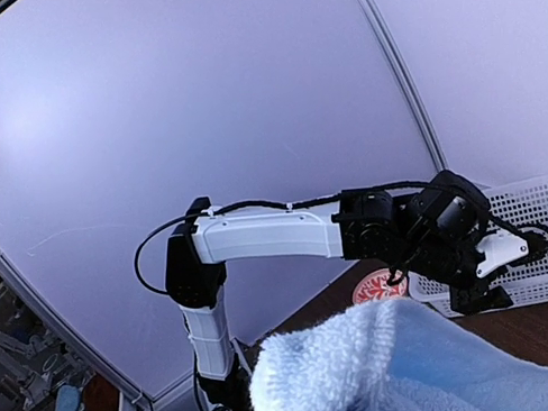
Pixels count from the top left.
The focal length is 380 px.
Q1. How much is the distance from the point at 154,282 to the point at 500,66?
1) 1.44 metres 2) 0.85 metres
A1. 2) 0.85 metres

Q2. Camera-to-point at 500,66 range?
1) 0.62 metres 2) 0.28 metres 3) 1.34 metres 4) 0.13 metres
A2. 1) 0.62 metres

Q3. What's the depth of the point at 432,10 in this frame?
1) 0.68 metres 2) 0.41 metres 3) 1.13 metres 4) 1.88 metres
A3. 1) 0.68 metres

